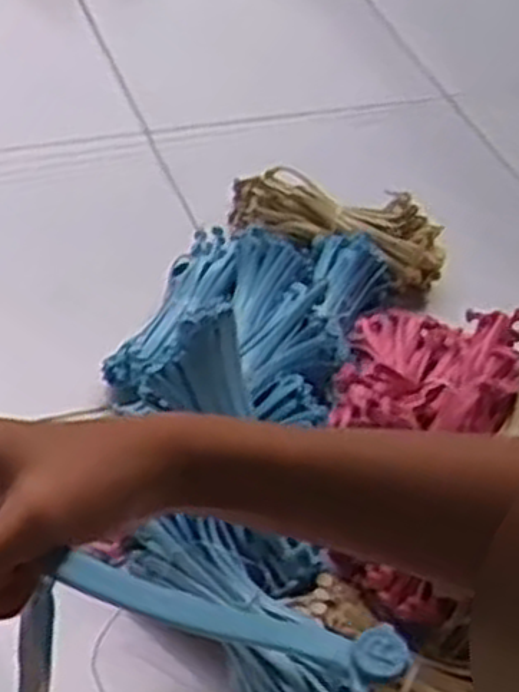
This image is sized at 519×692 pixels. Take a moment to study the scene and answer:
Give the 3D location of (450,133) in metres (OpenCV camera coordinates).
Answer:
(0.226, -0.253, 1.328)

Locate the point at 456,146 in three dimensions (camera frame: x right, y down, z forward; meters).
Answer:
(0.236, -0.241, 1.349)

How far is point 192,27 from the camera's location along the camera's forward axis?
5.375 feet

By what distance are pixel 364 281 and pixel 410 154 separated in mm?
419

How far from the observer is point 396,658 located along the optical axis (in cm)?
73.4

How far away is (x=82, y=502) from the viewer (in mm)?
314

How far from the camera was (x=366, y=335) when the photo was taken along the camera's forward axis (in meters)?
0.949

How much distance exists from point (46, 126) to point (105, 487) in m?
1.141

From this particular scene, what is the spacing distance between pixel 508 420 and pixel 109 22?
1079 mm

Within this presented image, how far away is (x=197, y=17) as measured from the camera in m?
1.624

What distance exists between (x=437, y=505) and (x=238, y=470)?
0.230ft

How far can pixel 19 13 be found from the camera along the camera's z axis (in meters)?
1.318

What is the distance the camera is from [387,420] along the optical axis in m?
0.824

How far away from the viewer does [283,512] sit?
368 mm

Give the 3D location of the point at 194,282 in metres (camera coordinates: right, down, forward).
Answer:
(-0.062, -0.058, 0.985)

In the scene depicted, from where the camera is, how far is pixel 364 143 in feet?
4.410
